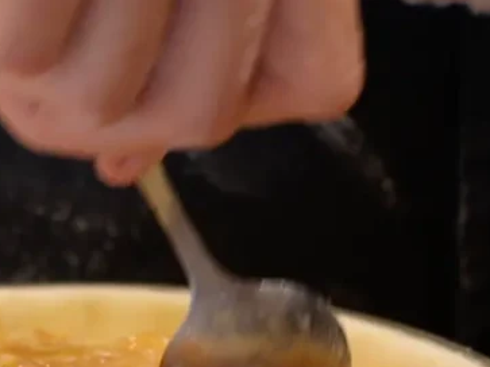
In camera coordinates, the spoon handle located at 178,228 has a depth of 498mm.
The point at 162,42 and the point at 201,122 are 19mm apart.
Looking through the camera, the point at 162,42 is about 452mm away.
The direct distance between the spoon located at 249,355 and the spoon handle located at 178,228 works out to 41mm.
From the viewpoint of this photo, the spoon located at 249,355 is 475mm away.
